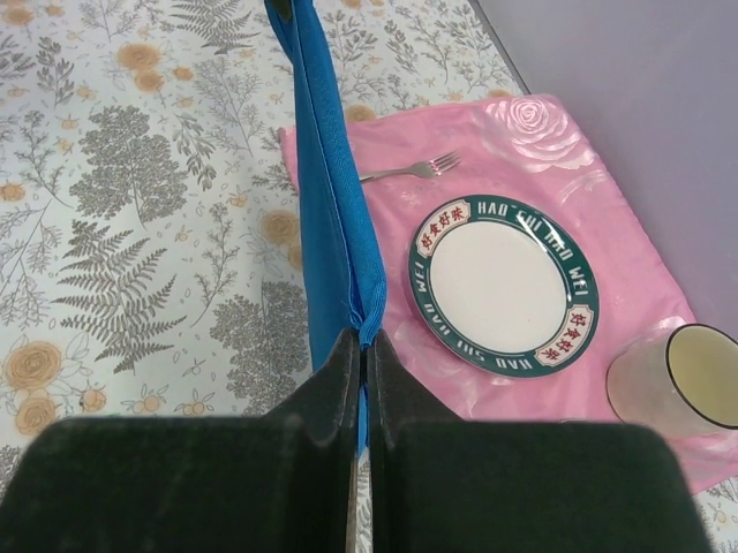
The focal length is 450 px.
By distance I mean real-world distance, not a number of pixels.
the spot at (481, 436) to the spot at (93, 348) straight line	415 mm.
distance from camera to the spot at (471, 281)	455 mm.
which nearer the spot at (528, 52) or the spot at (93, 348)	The spot at (93, 348).
the spot at (518, 20) depth (from camera)	634 mm.
the spot at (481, 436) depth	33 mm.
